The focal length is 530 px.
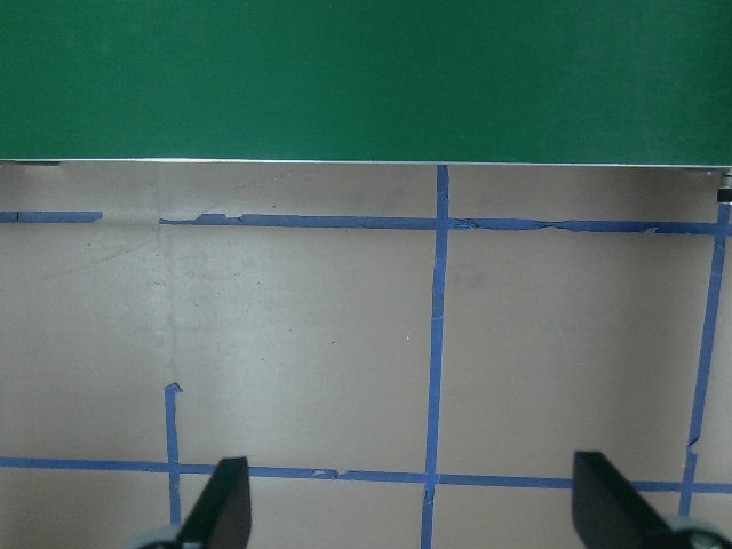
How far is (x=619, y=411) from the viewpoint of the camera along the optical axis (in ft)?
1.588

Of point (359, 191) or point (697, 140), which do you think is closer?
point (697, 140)

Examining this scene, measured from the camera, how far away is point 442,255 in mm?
467

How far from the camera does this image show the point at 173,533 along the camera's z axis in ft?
1.719

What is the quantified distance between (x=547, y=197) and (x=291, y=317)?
24.9cm

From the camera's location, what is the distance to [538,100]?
37.2 cm

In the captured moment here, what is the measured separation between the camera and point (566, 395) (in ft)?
1.586

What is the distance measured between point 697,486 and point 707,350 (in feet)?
0.437

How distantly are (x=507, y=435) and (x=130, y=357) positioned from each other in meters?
0.359

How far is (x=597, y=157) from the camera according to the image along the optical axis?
0.376m

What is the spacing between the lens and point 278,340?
1.594 feet

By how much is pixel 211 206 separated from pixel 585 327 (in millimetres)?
350

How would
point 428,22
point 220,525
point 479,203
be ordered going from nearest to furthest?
point 220,525, point 428,22, point 479,203

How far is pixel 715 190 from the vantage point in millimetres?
448

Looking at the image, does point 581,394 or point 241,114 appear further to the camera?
point 581,394

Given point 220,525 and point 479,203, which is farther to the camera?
point 479,203

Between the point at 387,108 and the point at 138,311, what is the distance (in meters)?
0.293

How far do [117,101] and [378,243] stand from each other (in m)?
0.230

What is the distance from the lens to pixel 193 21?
372 millimetres

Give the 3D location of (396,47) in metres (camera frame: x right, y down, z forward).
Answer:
(0.018, -0.159, 0.371)

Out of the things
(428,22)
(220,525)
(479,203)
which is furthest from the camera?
(479,203)

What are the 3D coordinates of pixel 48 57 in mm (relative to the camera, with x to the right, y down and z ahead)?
(-232, -156, 379)

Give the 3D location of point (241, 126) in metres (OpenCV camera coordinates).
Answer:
(-0.093, -0.106, 0.381)
